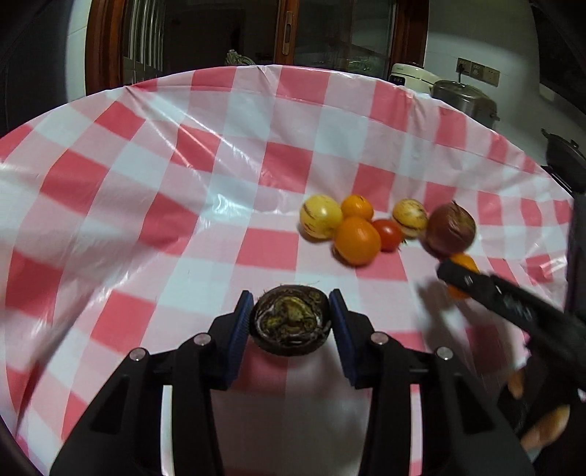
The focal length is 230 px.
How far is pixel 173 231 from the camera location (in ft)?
0.695

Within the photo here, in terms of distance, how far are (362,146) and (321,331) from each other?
0.224 meters

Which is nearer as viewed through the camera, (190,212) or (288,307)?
(288,307)

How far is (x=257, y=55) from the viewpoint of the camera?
1.398 m

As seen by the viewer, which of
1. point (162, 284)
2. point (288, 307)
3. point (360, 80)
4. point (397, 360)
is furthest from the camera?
point (360, 80)

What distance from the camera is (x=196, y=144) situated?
23.6 centimetres

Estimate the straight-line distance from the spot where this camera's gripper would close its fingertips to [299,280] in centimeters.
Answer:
6.6

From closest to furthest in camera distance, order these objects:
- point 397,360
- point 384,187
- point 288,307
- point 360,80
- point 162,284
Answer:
point 397,360
point 288,307
point 162,284
point 360,80
point 384,187

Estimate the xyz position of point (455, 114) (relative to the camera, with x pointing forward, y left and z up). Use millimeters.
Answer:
(212, -228, 175)

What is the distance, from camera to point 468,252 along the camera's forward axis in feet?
0.808

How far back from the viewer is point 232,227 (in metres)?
0.241

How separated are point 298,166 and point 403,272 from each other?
0.169 metres

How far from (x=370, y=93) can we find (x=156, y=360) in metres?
0.303

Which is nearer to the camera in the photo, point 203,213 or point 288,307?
point 288,307

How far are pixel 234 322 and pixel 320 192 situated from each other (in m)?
0.214

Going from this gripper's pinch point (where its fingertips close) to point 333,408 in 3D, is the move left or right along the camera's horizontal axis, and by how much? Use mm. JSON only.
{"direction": "right", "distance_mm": 28}

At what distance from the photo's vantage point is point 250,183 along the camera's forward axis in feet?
0.839

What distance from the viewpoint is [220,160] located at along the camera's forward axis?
0.803ft

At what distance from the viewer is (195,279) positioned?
0.185m

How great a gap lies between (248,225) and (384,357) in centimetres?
20.8

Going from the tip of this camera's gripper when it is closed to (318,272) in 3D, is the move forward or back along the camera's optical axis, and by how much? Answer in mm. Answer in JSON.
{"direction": "forward", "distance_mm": 74}

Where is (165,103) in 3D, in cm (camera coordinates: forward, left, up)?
(22.1, 16.5, 18.0)

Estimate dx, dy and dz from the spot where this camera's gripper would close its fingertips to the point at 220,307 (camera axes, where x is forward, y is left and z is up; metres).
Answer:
(0.037, 0.056, -0.019)

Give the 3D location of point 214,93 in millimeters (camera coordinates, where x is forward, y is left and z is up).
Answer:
(222, 95, 180)

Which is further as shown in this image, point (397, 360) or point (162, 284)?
point (162, 284)

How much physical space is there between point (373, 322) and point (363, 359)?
11.3 centimetres

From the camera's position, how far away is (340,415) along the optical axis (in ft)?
0.363
